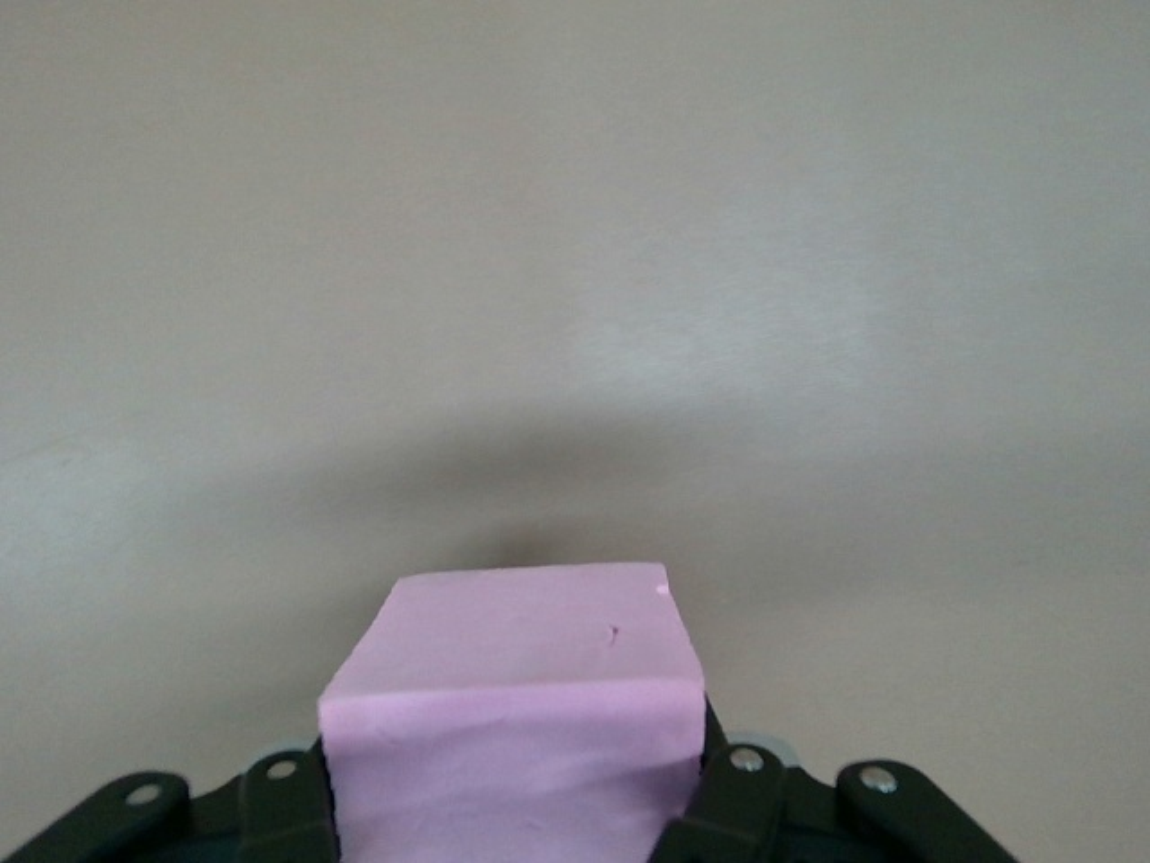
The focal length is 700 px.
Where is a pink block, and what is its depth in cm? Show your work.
Pixel: (513, 714)
Opposite edges: (320, 712), (703, 712)
Size in the image = 703 - 320 = 383 px
Actual size ≈ 6.7 cm
Distance = focal length × actual size / size in the image = 700 × 6.7 / 383 = 12.2 cm
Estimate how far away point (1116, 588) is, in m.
0.289
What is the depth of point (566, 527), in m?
0.299
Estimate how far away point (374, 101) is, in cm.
29.1
